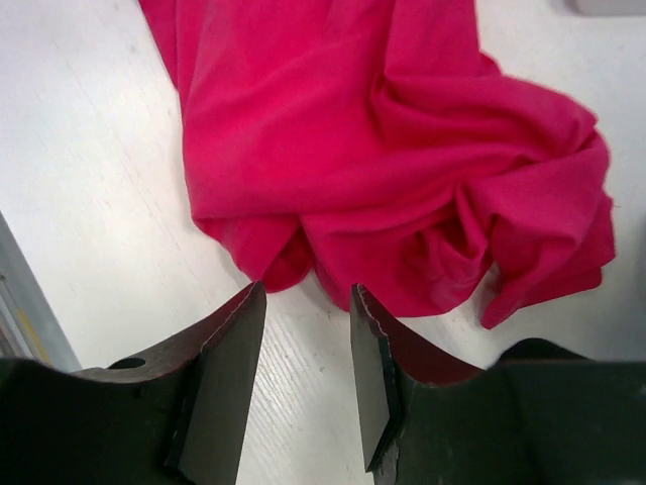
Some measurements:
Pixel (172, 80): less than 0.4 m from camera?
yes
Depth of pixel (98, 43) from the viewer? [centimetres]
27.4 cm
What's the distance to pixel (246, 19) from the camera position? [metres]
0.237 m
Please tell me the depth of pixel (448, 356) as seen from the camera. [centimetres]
8.1 cm
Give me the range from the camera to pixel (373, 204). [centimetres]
21.3 cm
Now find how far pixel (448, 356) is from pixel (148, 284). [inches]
8.9 in
